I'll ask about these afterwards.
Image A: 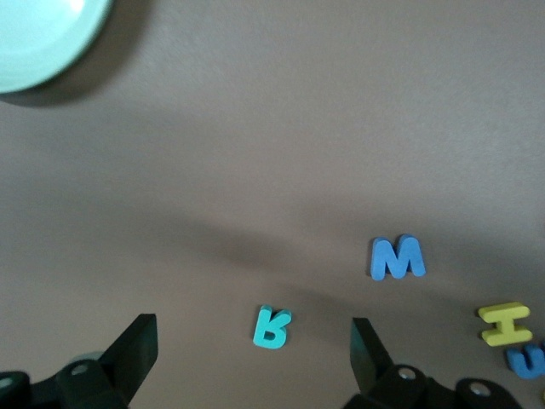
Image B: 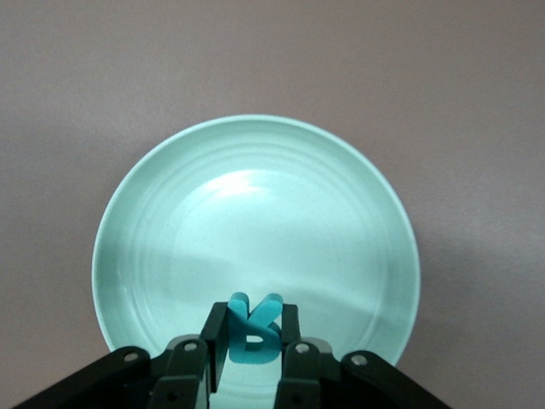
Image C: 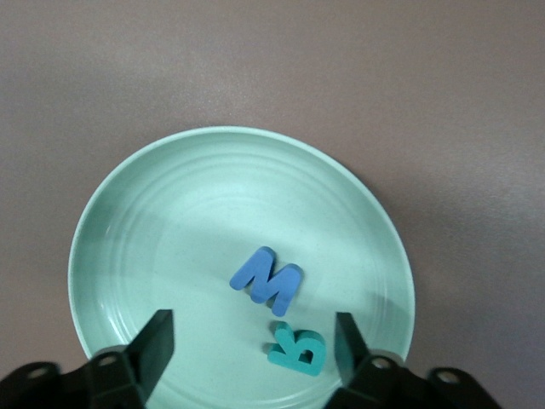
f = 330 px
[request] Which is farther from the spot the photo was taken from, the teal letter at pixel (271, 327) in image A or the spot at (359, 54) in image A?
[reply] It would be the teal letter at pixel (271, 327) in image A.
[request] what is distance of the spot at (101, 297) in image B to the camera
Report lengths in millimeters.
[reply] Looks like 204 millimetres.
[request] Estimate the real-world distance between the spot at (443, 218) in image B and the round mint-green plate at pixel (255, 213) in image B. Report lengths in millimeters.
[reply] Around 126 millimetres, point to point.
